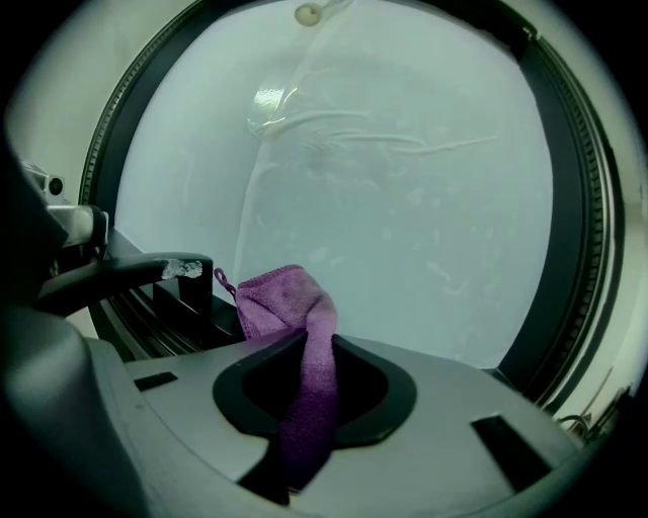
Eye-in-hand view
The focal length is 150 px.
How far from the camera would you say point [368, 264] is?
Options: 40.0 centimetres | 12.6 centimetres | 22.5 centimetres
12.6 centimetres
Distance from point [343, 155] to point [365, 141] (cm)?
2.3 centimetres
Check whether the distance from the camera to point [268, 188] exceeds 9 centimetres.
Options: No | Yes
Yes
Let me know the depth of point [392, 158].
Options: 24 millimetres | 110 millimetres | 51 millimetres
110 millimetres
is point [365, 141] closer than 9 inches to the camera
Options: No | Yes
Yes
